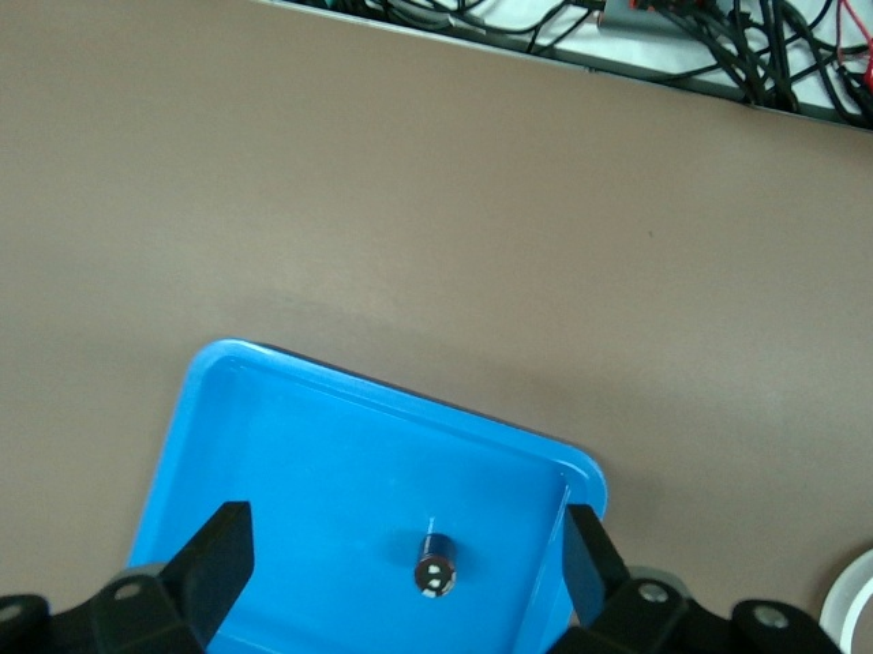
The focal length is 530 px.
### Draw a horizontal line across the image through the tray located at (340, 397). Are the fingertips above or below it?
below

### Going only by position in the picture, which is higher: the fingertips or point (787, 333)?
point (787, 333)

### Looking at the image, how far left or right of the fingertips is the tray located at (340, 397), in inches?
2.8in left

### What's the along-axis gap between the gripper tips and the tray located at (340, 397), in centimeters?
26.5cm

